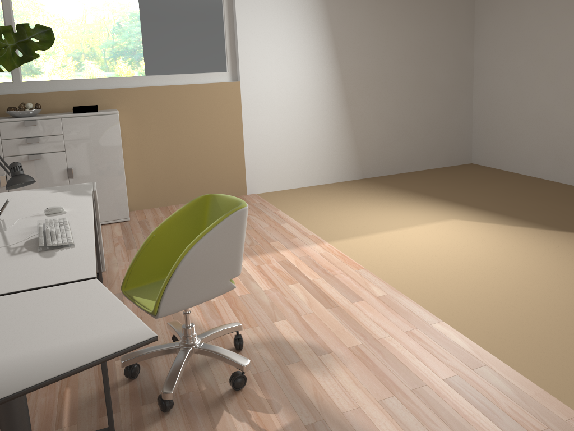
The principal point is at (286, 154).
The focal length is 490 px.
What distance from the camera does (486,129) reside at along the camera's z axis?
6.60 meters

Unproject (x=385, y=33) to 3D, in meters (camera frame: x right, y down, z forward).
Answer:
(1.23, -1.49, 6.11)

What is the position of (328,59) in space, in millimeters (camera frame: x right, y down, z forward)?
(497, -1125, 5869)

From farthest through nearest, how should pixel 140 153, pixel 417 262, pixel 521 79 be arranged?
pixel 521 79 > pixel 140 153 > pixel 417 262

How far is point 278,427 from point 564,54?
16.7ft

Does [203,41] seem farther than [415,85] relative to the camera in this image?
No

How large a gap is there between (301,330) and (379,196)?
289cm

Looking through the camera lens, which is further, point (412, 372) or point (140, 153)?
point (140, 153)

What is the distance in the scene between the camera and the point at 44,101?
4.80m

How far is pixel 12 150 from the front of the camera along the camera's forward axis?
443 cm

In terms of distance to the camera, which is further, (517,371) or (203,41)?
(203,41)

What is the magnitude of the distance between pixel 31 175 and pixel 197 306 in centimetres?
242

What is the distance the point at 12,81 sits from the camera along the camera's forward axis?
15.7 ft

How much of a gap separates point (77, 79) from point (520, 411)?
15.2 feet

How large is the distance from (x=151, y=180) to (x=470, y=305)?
139 inches

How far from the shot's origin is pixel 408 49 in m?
6.26

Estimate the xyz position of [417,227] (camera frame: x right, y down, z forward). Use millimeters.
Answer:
(1147, 638, 4341)

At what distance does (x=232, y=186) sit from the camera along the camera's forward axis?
565cm

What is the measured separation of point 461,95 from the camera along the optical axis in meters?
6.69

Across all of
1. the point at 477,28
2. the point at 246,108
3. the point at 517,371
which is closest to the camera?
the point at 517,371

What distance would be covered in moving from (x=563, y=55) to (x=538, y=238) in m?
2.53

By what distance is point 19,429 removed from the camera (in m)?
1.47

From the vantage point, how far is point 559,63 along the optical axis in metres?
5.48
